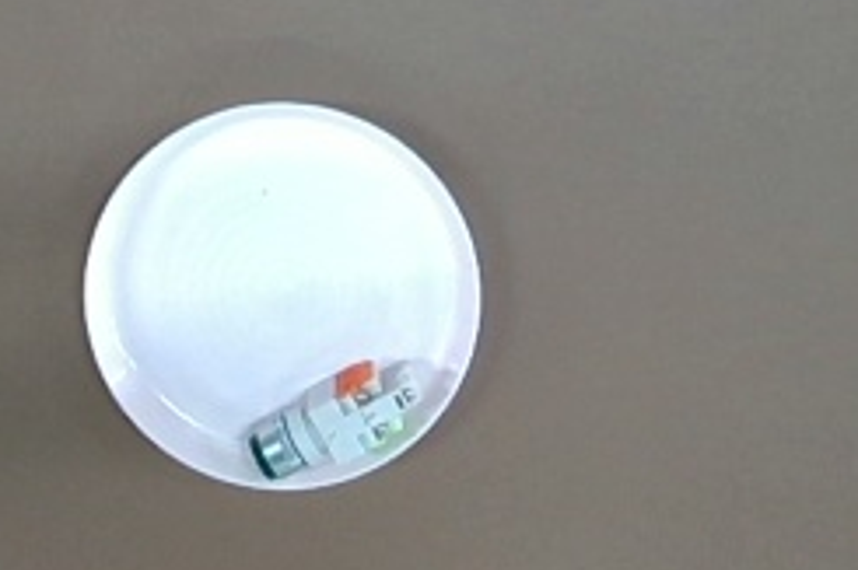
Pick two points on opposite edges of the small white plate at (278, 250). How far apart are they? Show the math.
Actual span ≈ 18.4 cm
Edges: (85, 295), (478, 295)
Span in pixels = 478 - 85 = 393 px
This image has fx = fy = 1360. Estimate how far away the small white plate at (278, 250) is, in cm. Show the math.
Depth = focal length × actual span / span in pixels = 1360 × 18.4 / 393 = 63.7 cm
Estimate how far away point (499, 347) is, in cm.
64.9
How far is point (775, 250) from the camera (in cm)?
63.8
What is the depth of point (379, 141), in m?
0.627
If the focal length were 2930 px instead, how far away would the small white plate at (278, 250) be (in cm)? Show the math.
Depth = focal length × actual span / span in pixels = 2930 × 18.4 / 393 = 137.2 cm
